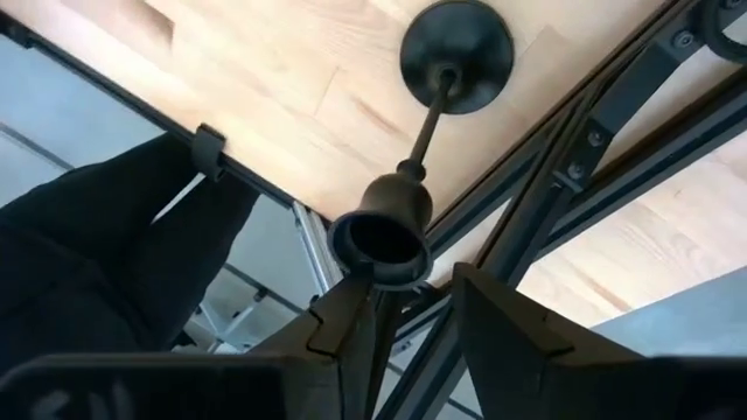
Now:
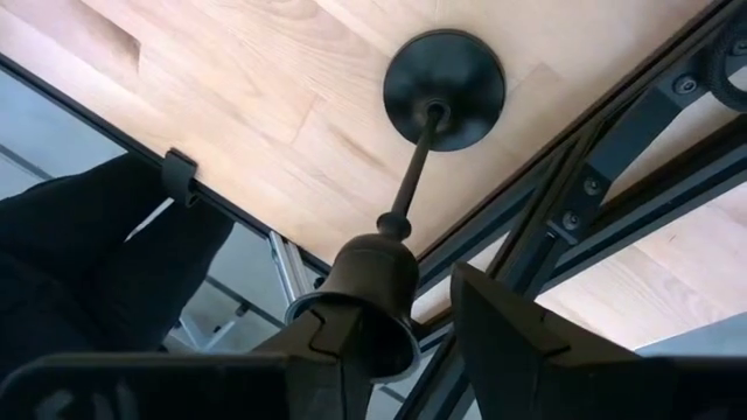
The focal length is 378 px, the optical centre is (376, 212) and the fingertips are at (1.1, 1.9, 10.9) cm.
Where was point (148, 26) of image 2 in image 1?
[181, 6]
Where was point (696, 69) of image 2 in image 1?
[692, 24]
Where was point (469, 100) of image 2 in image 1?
[479, 65]
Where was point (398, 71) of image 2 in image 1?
[413, 40]
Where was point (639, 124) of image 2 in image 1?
[639, 78]
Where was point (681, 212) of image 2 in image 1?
[682, 165]
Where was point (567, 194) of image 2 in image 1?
[572, 145]
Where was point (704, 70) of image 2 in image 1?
[700, 24]
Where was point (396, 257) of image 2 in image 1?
[415, 190]
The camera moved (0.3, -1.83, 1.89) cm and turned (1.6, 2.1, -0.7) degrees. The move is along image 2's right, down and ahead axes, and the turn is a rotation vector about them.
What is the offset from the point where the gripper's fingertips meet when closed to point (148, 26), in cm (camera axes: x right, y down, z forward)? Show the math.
In image 1: (181, 6)
Lens distortion: small
Corrected for the turn = (181, 6) rotated by (-1.6, -2.1, 0.7) degrees = (169, 13)
Disparity in x = 169 - 148 = 21 px
Pixels from centre = 169 - 376 = -207 px
Depth = (focal length × move right - pixels from centre × move ahead) / disparity = (378 × 0.3 - (-207) × 1.89) / 21 = (113.4 - (-391.23)) / 21 = 504.63 / 21 = 24.0 cm
Right of the camera ≈ -14.7 cm
Down from the camera ≈ -12.0 cm
Offset = (right, down, depth) - fingertips = (-14.7, -12.0, 24.0) - (1.1, 1.9, 10.9) = (-15.8, -13.9, 13.1) cm
Between the fingers? no
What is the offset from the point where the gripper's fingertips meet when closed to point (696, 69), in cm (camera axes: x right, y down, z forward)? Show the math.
In image 1: (692, 24)
Lens distortion: small
Corrected for the turn = (692, 24) rotated by (-1.6, -2.1, 0.7) degrees = (667, 46)
Disparity in x = 667 - 696 = -29 px
Pixels from centre = 667 - 376 = 291 px
Depth = (focal length × move right - pixels from centre × move ahead) / disparity = (378 × 0.3 - 291 × 1.89) / (-29) = (113.4 - 549.99) / (-29) = -436.59 / (-29) = 15.1 cm
Right of the camera ≈ 13.0 cm
Down from the camera ≈ -5.8 cm
Offset = (right, down, depth) - fingertips = (13.0, -5.8, 15.1) - (1.1, 1.9, 10.9) = (11.9, -7.7, 4.2) cm
Between the fingers? no
